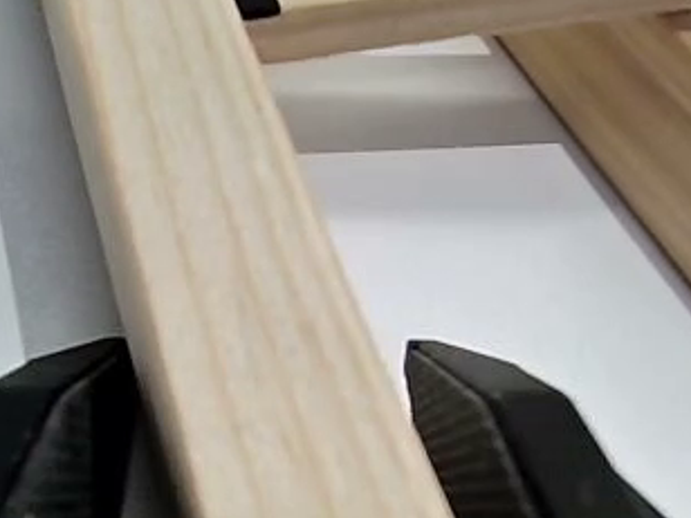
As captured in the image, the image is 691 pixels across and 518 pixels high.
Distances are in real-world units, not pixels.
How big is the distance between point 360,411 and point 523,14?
8.5 cm

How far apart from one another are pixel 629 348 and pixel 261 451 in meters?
0.091

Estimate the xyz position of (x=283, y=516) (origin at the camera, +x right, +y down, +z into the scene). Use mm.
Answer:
(-6, 25, 63)

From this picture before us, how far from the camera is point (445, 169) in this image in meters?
0.149

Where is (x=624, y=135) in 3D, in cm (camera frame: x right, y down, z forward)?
(5.7, -2.5, 15.2)

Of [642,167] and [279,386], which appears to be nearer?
[279,386]

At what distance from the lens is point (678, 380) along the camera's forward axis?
132 millimetres

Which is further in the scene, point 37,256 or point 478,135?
point 478,135

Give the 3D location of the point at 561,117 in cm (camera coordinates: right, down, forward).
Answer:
(4.8, -3.1, 16.4)

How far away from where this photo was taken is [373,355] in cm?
7.7

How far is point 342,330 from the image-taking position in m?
0.078

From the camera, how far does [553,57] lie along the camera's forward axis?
0.160 metres

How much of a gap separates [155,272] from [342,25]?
5.9 centimetres

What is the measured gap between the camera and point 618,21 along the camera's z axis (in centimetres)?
14.8

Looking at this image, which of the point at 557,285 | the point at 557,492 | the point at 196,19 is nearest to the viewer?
the point at 557,492

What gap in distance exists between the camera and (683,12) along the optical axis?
0.146 meters

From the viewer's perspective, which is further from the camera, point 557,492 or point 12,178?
point 12,178

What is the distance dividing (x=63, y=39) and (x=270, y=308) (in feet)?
0.170

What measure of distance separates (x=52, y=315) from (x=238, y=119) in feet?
0.144

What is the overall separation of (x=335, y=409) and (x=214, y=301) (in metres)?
0.019

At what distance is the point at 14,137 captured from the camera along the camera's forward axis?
4.77 inches

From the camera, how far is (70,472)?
69 mm

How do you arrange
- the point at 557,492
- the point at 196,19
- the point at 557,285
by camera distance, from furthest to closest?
the point at 557,285 > the point at 196,19 > the point at 557,492
